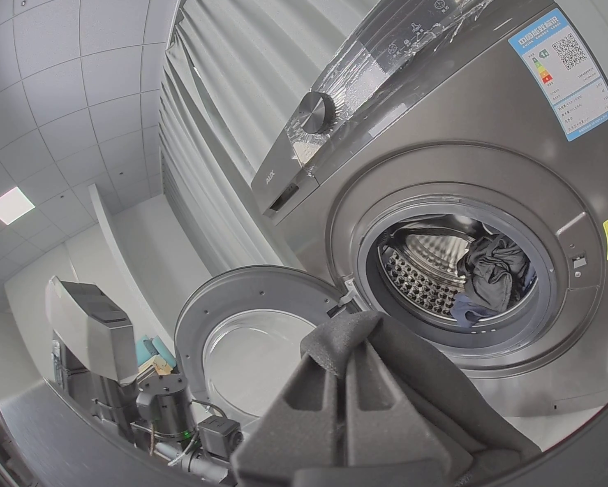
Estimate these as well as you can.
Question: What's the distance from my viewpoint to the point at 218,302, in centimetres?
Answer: 43.0 cm.

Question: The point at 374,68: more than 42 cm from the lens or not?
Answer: No.

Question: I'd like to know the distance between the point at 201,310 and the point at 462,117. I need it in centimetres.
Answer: 53.6 cm.

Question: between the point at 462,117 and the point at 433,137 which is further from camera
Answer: The point at 433,137.

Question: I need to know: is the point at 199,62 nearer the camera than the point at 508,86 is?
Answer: No.

